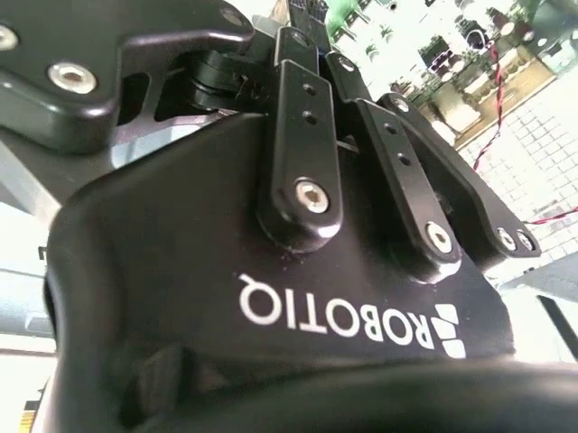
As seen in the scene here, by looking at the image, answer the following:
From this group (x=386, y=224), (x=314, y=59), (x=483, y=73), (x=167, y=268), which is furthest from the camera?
(x=483, y=73)

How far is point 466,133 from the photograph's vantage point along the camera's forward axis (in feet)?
0.735

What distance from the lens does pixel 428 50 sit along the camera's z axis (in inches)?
8.09

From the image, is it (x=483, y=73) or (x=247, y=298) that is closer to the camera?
(x=247, y=298)

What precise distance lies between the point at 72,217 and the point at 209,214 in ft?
0.077

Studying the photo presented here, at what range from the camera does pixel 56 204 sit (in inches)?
2.73

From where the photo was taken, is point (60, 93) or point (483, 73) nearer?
point (60, 93)

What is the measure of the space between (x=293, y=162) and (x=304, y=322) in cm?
3.4

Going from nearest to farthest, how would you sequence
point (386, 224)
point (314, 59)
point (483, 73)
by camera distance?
point (386, 224), point (314, 59), point (483, 73)

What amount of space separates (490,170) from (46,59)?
9.33 inches

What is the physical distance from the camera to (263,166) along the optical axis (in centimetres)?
8.3

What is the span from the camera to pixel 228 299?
2.42 inches

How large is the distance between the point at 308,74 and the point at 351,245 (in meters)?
0.060

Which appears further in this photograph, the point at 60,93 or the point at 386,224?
the point at 386,224

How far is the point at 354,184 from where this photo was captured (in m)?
0.098

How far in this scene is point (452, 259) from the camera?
8.3 centimetres

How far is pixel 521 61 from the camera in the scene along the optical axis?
0.206 meters

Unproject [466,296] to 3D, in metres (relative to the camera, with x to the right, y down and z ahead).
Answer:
(0.046, 0.021, 0.090)

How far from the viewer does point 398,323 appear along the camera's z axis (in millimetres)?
75

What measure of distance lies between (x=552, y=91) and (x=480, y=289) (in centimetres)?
16.8

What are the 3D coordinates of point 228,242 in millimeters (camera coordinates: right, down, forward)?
(-11, 5, 69)

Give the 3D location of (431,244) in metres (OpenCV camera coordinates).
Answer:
(0.033, 0.007, 0.082)
